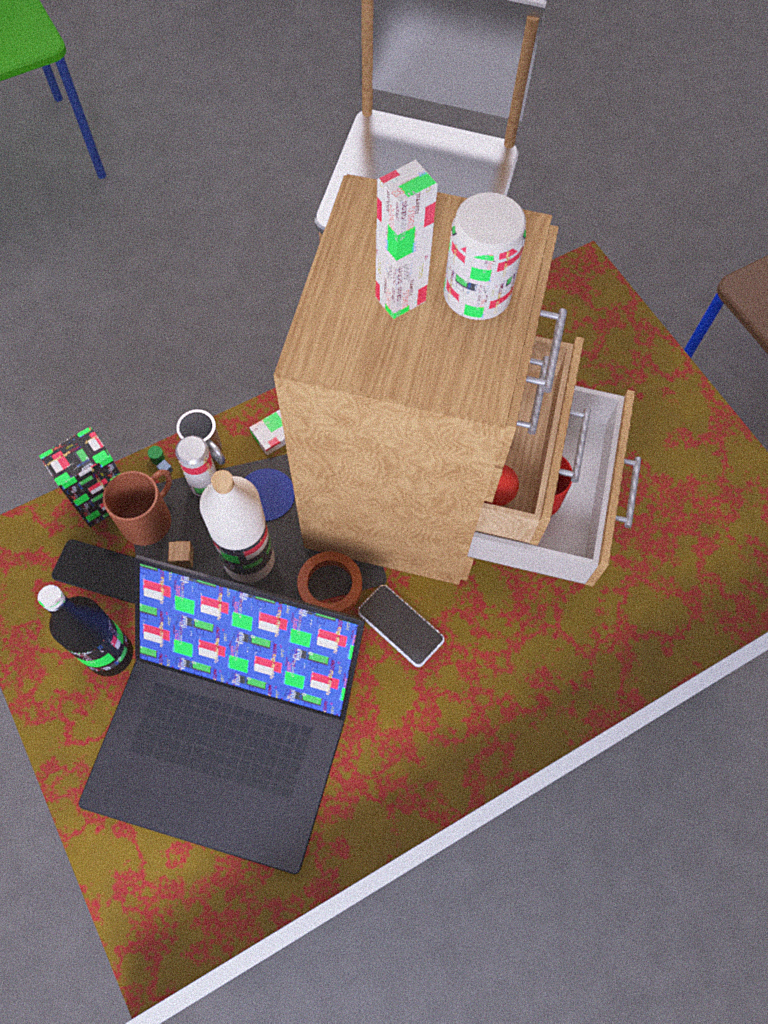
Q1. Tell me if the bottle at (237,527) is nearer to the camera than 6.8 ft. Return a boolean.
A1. True

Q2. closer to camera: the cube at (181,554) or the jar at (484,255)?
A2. The jar

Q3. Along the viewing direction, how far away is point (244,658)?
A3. 4.5 ft

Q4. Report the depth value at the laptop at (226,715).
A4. 4.6 ft

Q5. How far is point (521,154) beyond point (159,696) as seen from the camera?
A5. 4.8 ft

